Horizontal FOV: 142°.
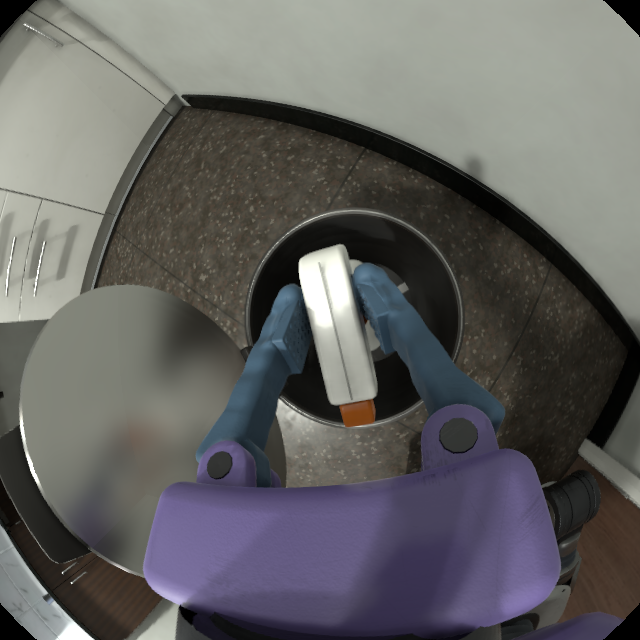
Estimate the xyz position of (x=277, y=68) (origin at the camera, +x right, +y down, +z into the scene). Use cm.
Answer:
(-9.5, -56.2, 37.4)

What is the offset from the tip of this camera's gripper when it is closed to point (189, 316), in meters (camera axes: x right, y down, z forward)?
(-0.138, 0.008, 0.100)

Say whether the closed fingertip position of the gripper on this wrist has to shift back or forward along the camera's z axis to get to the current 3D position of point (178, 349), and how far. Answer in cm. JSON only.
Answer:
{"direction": "forward", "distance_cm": 6.6}

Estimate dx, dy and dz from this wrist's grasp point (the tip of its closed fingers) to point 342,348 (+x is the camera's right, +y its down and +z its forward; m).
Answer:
(0.003, 0.025, -0.017)

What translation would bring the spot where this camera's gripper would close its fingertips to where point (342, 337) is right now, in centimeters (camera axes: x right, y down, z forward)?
(0.3, 1.9, -1.7)

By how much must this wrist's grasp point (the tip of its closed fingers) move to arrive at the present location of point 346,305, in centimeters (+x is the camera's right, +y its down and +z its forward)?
(0.5, 0.5, -1.8)

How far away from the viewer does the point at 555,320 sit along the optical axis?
49.5 cm

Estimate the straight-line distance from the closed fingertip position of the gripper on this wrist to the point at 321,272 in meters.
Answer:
0.022

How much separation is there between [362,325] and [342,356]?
18mm

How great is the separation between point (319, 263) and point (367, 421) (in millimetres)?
80

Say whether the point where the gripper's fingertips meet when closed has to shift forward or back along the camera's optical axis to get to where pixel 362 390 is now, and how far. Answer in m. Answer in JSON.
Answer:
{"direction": "back", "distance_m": 0.019}

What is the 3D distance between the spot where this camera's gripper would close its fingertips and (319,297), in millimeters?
17

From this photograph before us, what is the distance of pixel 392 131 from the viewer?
0.460 meters

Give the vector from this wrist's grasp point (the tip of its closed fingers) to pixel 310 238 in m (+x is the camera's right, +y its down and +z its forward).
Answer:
(-0.019, -0.094, 0.186)

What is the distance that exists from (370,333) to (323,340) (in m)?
0.120

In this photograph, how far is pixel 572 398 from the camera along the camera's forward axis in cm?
48.3

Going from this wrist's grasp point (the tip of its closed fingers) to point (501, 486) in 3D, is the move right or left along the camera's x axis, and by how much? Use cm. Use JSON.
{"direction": "right", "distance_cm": 2.2}

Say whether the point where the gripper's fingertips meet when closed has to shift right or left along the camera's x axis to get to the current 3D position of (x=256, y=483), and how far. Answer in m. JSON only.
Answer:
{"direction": "left", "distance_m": 0.026}

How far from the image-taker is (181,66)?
0.411 metres

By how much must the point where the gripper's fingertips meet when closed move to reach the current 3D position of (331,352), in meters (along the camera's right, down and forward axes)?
(-0.002, 0.027, -0.016)
